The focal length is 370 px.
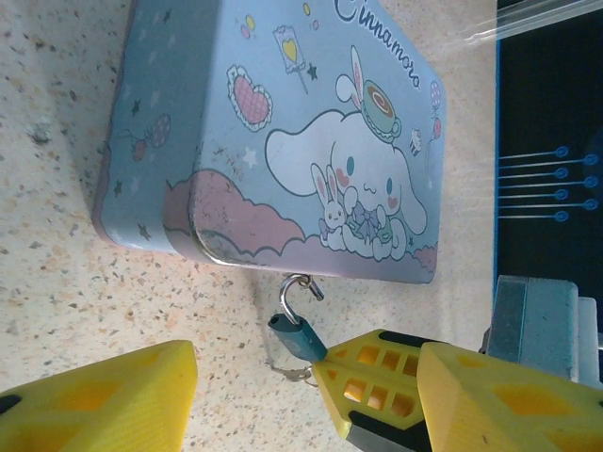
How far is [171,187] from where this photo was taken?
0.343 ft

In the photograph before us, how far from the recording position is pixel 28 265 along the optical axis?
0.130 metres

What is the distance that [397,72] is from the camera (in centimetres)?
18.3

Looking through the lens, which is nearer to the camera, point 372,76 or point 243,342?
point 372,76

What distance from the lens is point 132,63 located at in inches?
5.65

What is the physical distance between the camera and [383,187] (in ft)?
0.571

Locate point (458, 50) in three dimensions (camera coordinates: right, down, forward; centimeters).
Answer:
(21.0, -23.4, 48.6)

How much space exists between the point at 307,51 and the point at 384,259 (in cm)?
9.7

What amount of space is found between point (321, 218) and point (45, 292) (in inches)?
4.16

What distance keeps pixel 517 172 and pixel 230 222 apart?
0.703 meters

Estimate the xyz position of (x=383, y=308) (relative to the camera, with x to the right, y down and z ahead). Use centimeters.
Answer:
(7.4, 7.4, 32.7)

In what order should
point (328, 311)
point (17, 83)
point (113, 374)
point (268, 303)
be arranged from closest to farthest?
point (113, 374), point (17, 83), point (268, 303), point (328, 311)

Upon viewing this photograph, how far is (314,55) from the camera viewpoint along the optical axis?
13.4 cm

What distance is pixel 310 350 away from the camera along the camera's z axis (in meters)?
0.186

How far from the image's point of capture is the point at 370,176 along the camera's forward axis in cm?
16.5

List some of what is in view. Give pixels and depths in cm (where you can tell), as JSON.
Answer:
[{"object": "pale blue cartoon tin", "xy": [311, 141], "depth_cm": 13.4}, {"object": "padlock", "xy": [294, 336], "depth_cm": 18.0}, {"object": "key ring", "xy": [292, 372]}]

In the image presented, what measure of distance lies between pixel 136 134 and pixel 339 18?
0.091 m

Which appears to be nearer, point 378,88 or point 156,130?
point 156,130
